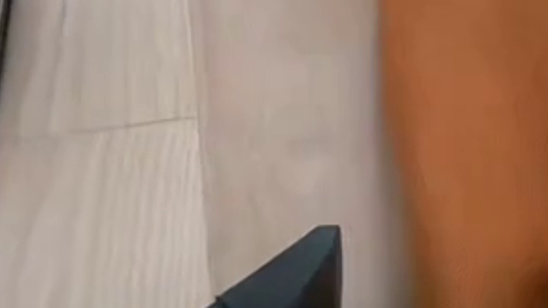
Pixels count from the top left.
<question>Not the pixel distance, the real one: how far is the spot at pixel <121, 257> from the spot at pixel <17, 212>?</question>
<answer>approximately 25 mm</answer>
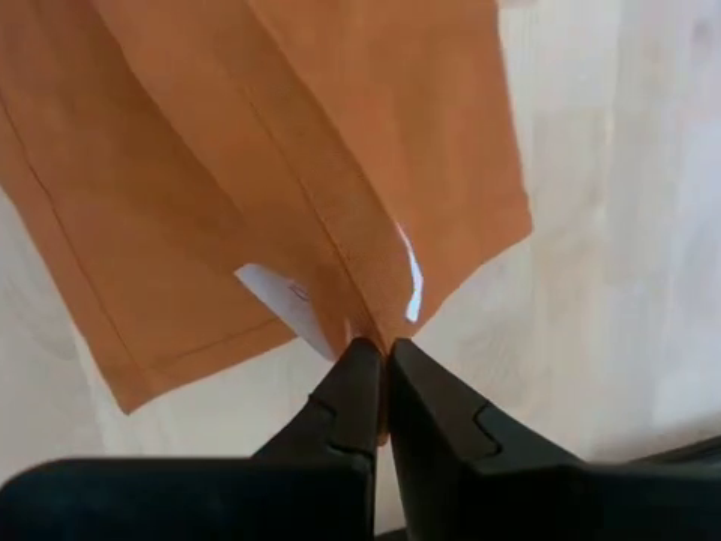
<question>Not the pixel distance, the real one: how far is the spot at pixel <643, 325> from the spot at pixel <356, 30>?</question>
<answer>approximately 239 mm</answer>
